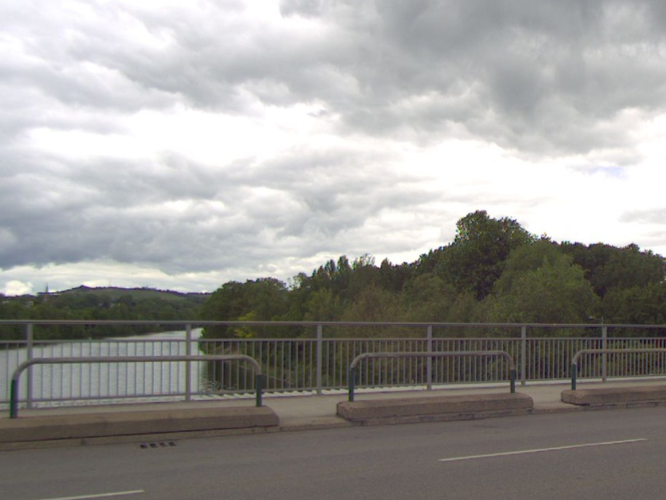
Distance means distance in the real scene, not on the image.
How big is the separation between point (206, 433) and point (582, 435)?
4.68 m

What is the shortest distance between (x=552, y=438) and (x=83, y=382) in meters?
7.67

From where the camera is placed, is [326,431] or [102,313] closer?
[326,431]

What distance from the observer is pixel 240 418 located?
32.5 feet

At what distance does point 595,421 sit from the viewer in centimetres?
933

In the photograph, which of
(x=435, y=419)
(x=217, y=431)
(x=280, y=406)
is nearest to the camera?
(x=217, y=431)

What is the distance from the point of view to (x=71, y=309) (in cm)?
1219

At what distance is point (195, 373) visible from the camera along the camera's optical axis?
12745 mm

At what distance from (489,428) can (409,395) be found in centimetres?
210

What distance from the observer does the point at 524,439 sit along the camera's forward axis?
8.10 meters

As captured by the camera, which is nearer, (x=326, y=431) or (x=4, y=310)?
(x=326, y=431)

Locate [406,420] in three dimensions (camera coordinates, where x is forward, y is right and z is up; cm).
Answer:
(1002, 104, -231)

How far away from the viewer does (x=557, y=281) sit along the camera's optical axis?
62393mm

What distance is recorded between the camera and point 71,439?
8971mm

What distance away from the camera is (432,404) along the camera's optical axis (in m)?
10.9

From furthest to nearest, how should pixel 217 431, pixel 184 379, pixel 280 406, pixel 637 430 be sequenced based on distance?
pixel 184 379, pixel 280 406, pixel 217 431, pixel 637 430

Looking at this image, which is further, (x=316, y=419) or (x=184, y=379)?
(x=184, y=379)

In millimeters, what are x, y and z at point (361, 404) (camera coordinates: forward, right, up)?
(10538, 425, -2165)

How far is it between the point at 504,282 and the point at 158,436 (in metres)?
70.5

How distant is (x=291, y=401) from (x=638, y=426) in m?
5.32

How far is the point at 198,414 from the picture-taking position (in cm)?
979

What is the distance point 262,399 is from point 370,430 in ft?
6.10

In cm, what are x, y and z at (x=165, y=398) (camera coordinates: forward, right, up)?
(1199, -258, -227)
